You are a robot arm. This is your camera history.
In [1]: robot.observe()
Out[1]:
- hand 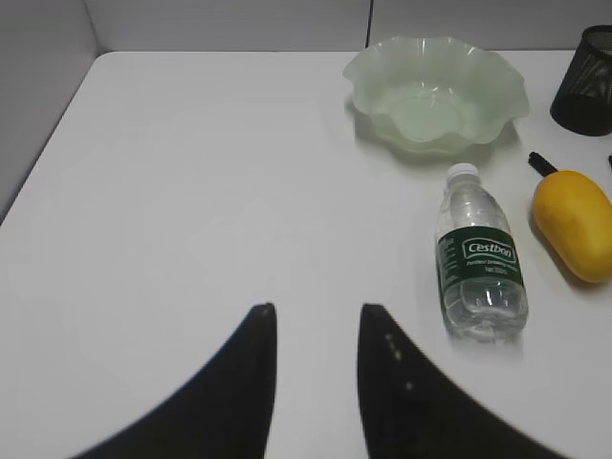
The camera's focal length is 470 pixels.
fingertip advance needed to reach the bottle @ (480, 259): 24 centimetres.
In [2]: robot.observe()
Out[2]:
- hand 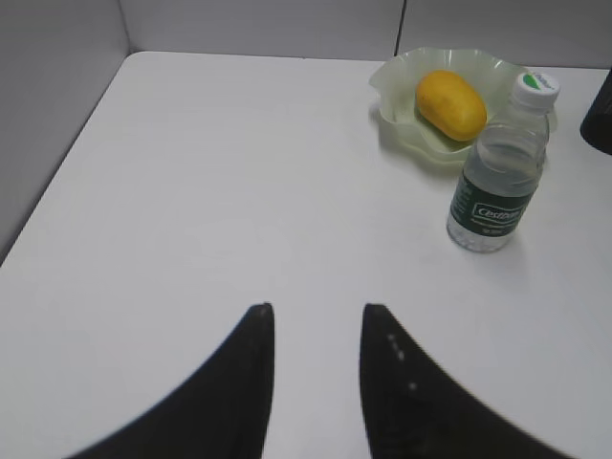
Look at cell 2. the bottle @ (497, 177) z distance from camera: 39 centimetres.
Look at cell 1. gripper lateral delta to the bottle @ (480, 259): Right 13 centimetres.
